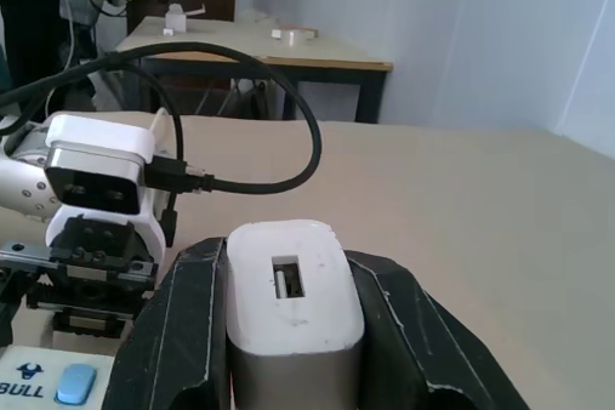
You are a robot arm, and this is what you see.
In camera coordinates, the blue switch has a depth of 194 millimeters.
The blue switch is approximately 13 millimeters in width.
